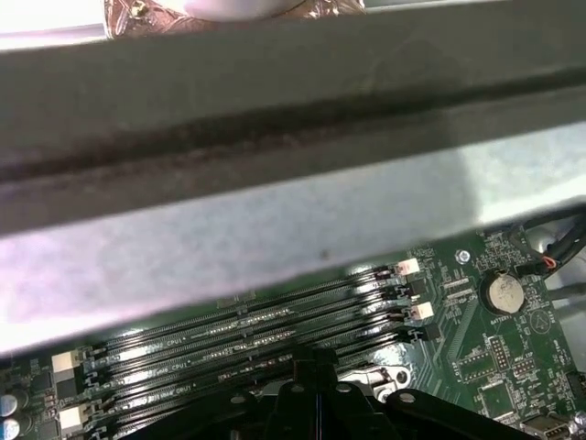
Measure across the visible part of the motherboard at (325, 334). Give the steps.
Real size ≈ 23.9 cm
Endpoints: (89, 335), (563, 334)
Size in pixels = √((563 - 89)² + (335 - 334)²) = 474 px
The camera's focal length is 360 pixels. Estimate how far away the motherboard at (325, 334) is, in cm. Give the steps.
Depth = focal length × real size / size in pixels = 360 × 23.9 / 474 = 18.2 cm
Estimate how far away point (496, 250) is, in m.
0.20
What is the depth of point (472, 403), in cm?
17.9
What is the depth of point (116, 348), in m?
0.16
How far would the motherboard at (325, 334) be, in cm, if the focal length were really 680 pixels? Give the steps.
Depth = focal length × real size / size in pixels = 680 × 23.9 / 474 = 34.3 cm
